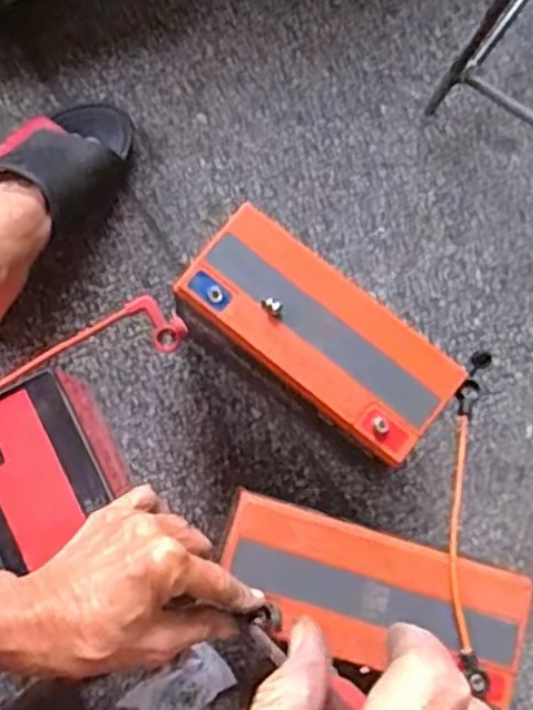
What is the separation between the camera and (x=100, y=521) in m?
0.42

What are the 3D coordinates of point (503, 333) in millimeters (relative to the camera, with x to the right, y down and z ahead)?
(204, -20, 676)

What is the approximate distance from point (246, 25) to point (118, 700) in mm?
595

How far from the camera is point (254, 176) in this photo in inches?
26.27

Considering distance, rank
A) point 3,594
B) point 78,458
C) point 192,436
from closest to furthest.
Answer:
point 3,594
point 78,458
point 192,436

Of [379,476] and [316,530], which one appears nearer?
[316,530]

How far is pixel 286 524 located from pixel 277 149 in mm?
355

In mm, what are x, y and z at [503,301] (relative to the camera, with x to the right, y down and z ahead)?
(206, -48, 681)

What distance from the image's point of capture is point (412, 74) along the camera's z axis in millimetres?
696

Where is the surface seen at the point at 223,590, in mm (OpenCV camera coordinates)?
(-24, 127, 413)

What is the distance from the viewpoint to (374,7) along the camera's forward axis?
700 mm

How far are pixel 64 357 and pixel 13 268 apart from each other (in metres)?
0.11

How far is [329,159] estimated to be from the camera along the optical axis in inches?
26.77

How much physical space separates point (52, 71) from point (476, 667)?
1.883ft

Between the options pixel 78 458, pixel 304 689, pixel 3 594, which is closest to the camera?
pixel 304 689

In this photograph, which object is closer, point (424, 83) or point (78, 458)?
point (78, 458)

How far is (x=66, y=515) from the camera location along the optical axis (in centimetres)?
45.1

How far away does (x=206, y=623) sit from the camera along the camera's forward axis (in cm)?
42.1

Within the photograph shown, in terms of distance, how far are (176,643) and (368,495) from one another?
0.28 metres

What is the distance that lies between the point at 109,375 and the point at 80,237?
0.12m

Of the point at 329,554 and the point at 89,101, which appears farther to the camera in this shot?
the point at 89,101

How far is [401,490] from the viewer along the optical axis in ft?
2.12

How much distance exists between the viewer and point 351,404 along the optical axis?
0.48 m
